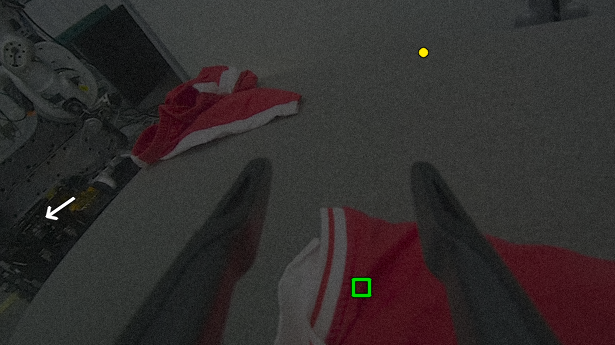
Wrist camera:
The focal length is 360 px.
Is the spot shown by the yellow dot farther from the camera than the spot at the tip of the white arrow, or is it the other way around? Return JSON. {"answer": "spot at the tip of the white arrow"}
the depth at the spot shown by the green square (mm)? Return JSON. {"answer_mm": 179}
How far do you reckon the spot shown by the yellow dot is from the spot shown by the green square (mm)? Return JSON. {"answer_mm": 305}
